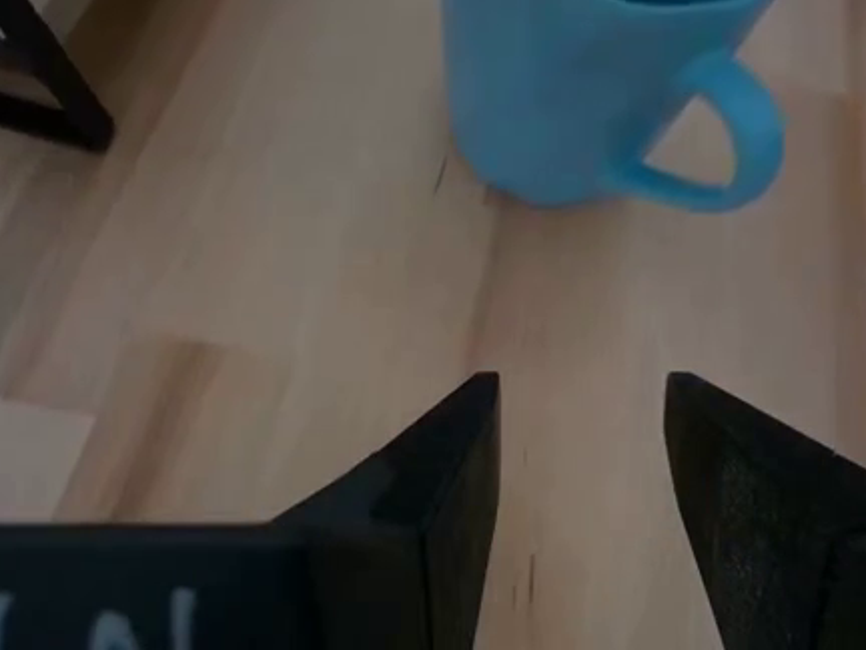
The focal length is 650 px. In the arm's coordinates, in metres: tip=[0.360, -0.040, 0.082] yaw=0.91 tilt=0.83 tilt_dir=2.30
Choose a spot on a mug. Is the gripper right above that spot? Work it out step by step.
Mug: at (602, 17)
Where the gripper would land: (511, 497)
Offset right in the image ~ 0.001 m
Offset up in the image ~ 0.078 m
Image right, in the arm's axes = (cos(yaw), sin(yaw)) = (cos(0.91), sin(0.91)) = (0.614, 0.790)
Image up, in the arm's axes = (-sin(yaw), cos(yaw)) = (-0.790, 0.614)
Move = offset right * image right + offset up * image up = 0.001 * (0.614, 0.790) + 0.078 * (-0.790, 0.614) = (-0.061, 0.049) m
Target = tip + move = (0.360, -0.040) + (-0.061, 0.049) = (0.299, 0.009) m
Length of the move = sqrt((-0.061)**2 + 0.049**2) = 0.078 m
Lined up (within 0.02 m)? 0.078 >= 0.02, so no
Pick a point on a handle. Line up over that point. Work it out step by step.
Handle: at (718, 79)
Where the gripper would land: (511, 497)
Offset right in the image ~ 0.031 m
Offset up in the image ~ 0.077 m
Image right, in the arm's axes = (cos(yaw), sin(yaw)) = (cos(0.91), sin(0.91)) = (0.614, 0.790)
Image up, in the arm's axes = (-sin(yaw), cos(yaw)) = (-0.790, 0.614)
Move = offset right * image right + offset up * image up = 0.031 * (0.614, 0.790) + 0.077 * (-0.790, 0.614) = (-0.042, 0.072) m
Target = tip + move = (0.360, -0.040) + (-0.042, 0.072) = (0.318, 0.032) m
Length of the move = sqrt((-0.042)**2 + 0.072**2) = 0.083 m
Already lined up (within 0.02 m)? 0.083 >= 0.02, so no
